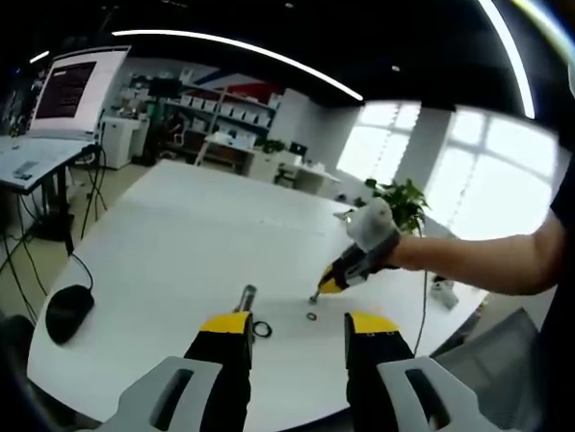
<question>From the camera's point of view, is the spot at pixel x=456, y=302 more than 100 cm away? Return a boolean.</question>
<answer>False</answer>
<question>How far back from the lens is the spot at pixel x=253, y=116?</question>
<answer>508.2 cm</answer>
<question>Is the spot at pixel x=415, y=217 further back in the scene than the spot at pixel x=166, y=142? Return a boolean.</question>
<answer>False</answer>
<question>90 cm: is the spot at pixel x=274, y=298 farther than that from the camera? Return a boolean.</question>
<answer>False</answer>
